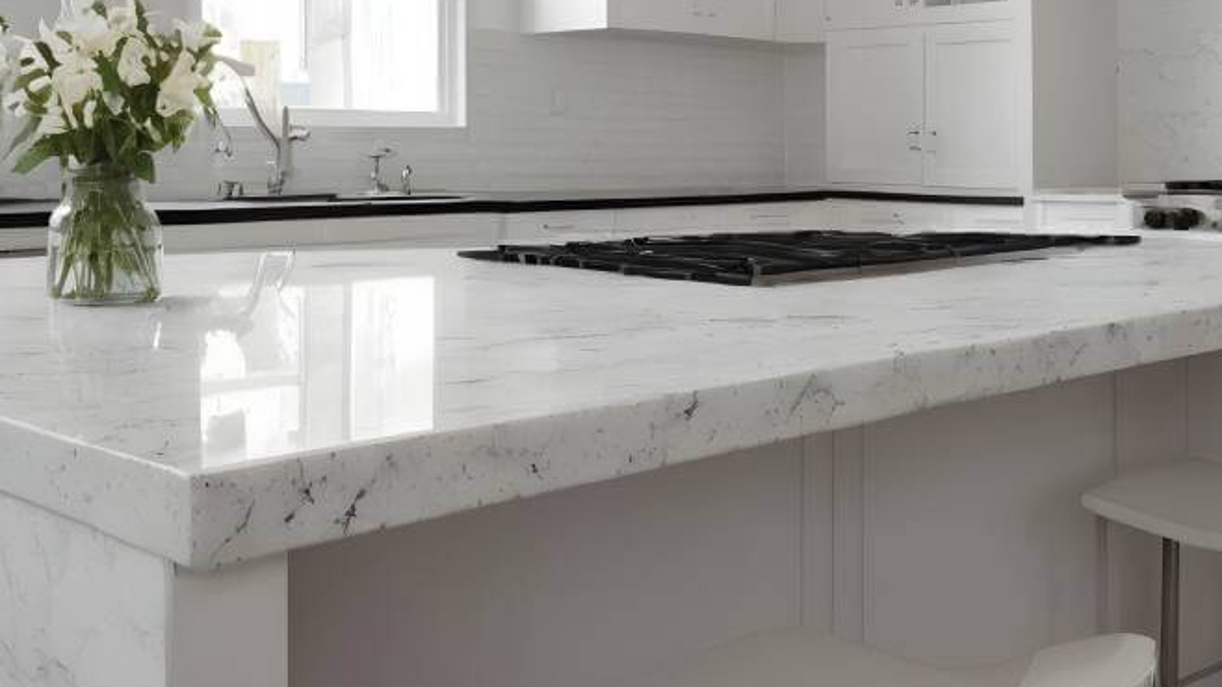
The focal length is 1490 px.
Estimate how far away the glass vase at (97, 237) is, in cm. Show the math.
Edges: (104, 173), (104, 304)
True size ~ 14.6 cm
Size in the image = 304 - 173 = 131 px
Distance from the camera = focal length * true size / size in the image = 1490 * 14.6 / 131 = 166.1 cm
